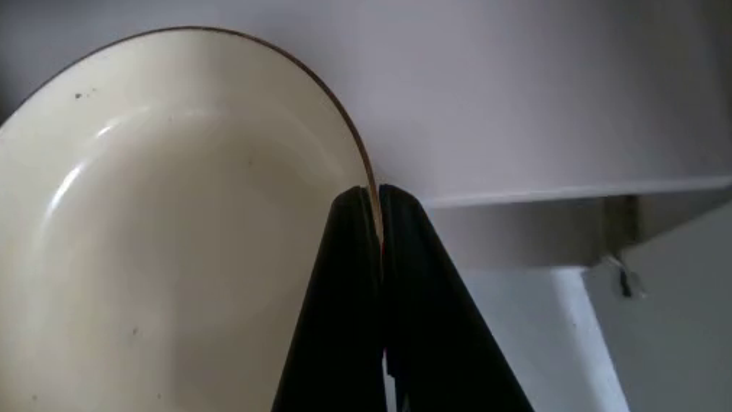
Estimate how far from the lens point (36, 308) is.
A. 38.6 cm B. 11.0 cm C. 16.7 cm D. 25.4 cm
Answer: C. 16.7 cm
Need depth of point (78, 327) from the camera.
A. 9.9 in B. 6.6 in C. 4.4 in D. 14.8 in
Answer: B. 6.6 in
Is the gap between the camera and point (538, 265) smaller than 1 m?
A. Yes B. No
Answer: A. Yes
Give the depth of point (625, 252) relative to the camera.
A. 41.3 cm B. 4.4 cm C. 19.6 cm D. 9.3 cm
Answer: A. 41.3 cm
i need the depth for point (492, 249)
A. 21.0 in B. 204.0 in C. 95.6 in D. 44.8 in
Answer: A. 21.0 in
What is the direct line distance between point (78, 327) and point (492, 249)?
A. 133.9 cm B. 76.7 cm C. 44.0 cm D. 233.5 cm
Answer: C. 44.0 cm
